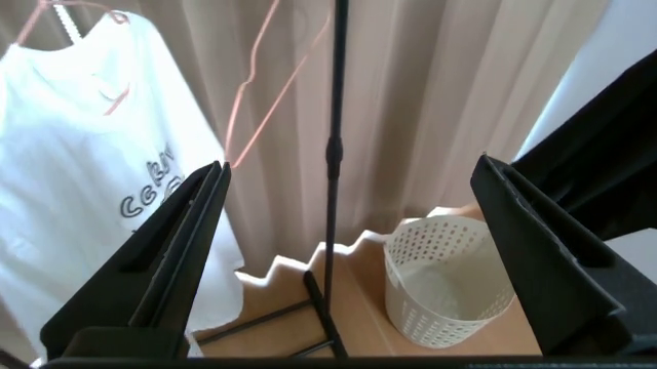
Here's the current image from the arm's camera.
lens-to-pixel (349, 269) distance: 56.4 in
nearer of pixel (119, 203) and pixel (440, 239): pixel (119, 203)
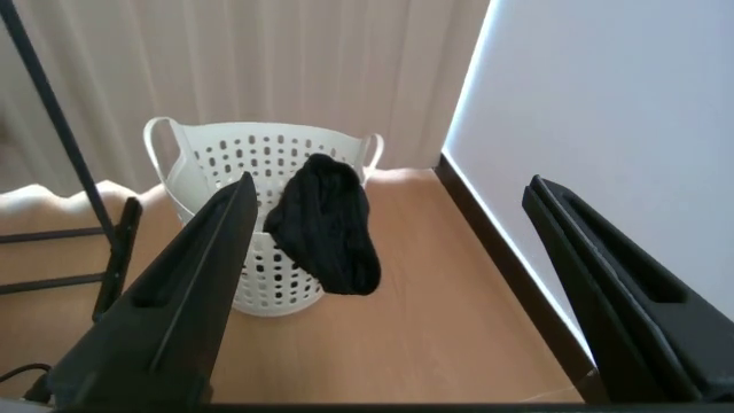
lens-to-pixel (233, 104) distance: 40.8 in
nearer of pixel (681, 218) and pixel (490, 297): pixel (681, 218)
